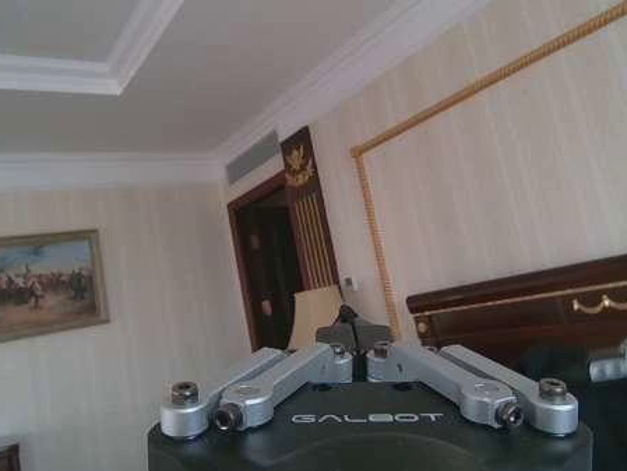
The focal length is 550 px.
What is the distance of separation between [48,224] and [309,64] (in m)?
1.801

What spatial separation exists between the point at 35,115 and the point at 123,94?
0.457 meters

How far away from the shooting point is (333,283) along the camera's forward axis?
2.991m

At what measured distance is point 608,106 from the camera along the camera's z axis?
1751mm

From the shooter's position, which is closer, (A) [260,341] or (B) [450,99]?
(B) [450,99]

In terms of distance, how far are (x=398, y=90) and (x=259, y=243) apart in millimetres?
1707

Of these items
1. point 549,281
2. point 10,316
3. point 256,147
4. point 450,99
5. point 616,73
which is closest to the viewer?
point 616,73

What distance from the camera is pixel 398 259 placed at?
2.585 meters

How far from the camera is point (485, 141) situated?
7.021 feet

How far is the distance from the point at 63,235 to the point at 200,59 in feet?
4.815

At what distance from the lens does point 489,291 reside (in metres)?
2.122

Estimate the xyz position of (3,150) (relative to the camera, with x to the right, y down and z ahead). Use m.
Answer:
(-1.756, -0.483, 3.109)

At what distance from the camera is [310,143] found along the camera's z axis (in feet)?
9.970

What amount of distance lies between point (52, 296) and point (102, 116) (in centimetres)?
108.3

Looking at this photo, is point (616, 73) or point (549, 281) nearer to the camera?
point (616, 73)

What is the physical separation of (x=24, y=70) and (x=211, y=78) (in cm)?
84.6

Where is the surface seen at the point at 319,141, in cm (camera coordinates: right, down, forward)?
(3.2, -51.3, 300.2)

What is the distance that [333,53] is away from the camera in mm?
2743

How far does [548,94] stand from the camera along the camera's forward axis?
6.273 feet

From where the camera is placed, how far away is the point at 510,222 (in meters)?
2.084

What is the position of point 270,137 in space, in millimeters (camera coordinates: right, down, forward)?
(-266, -605, 3391)

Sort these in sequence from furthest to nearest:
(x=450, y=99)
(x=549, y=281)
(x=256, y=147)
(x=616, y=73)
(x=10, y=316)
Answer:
(x=256, y=147)
(x=10, y=316)
(x=450, y=99)
(x=549, y=281)
(x=616, y=73)

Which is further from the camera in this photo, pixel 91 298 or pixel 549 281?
pixel 91 298
